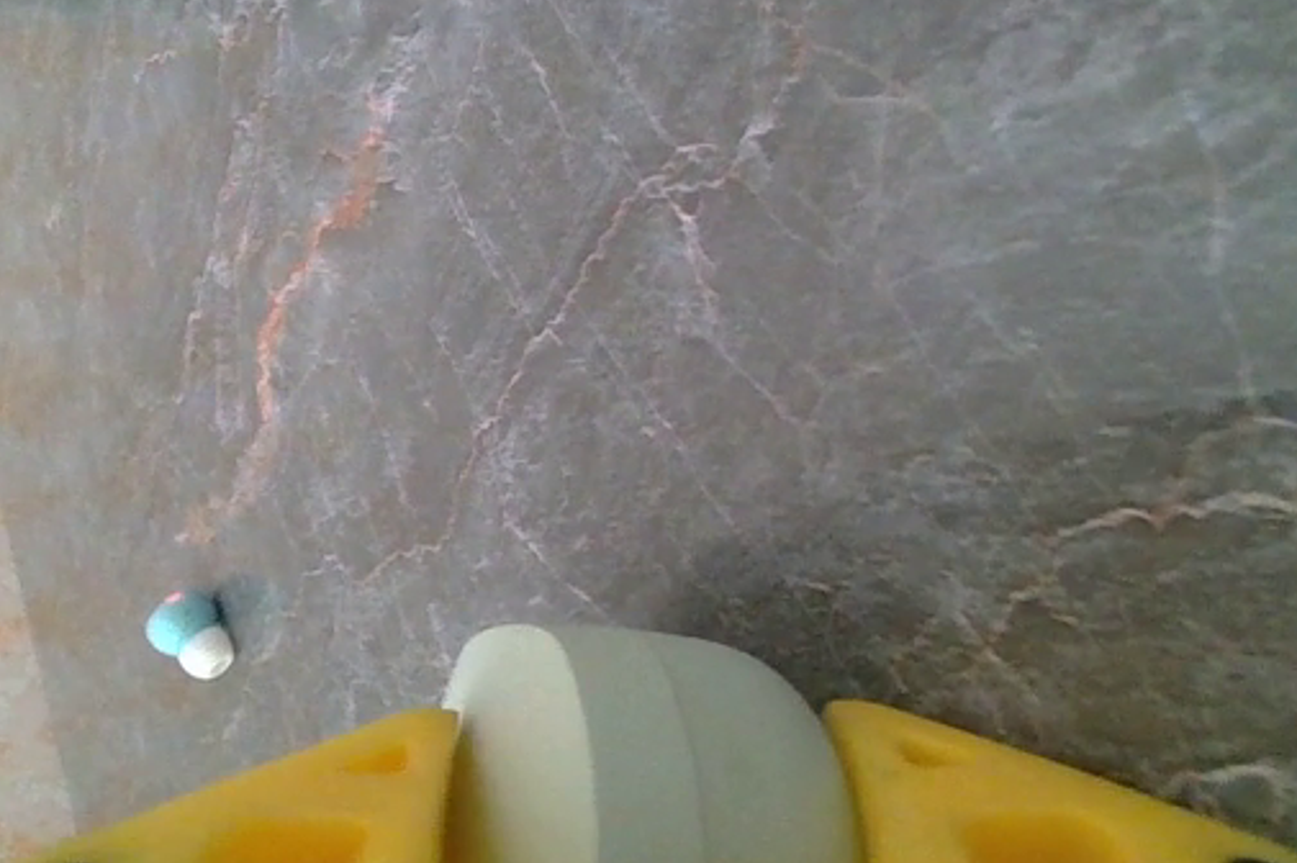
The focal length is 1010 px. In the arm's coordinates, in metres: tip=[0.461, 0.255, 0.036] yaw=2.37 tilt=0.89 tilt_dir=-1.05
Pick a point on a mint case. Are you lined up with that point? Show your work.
Mint case: pixel (648, 836)
Where the gripper would land if lowered vertically: (773, 698)
Gap right in the picture ≈ 0.015 m, ignoring height (the point only appears left of the landing spot because of the viewpoint)
Gap up in the picture ≈ 0.008 m, ignoring height (the point only appears below the landing spot because of the viewpoint)
Picture right, in the arm's axes = (cos(yaw), sin(yaw)) = (cos(2.37), sin(2.37)) = (-0.717, 0.697)
Picture up, in the arm's axes = (-sin(yaw), cos(yaw)) = (-0.697, -0.717)
Move = gap right × picture right + gap up × picture up = 0.015 × (-0.717, 0.697) + 0.008 × (-0.697, -0.717) = (-0.016, 0.005) m
Goal = tip + move = (0.461, 0.255) + (-0.016, 0.005) = (0.445, 0.260) m
Distance to move = √((-0.016)² + 0.005²) = 0.017 m
Lined up (within 0.02 m)? 0.017 < 0.02, so yes
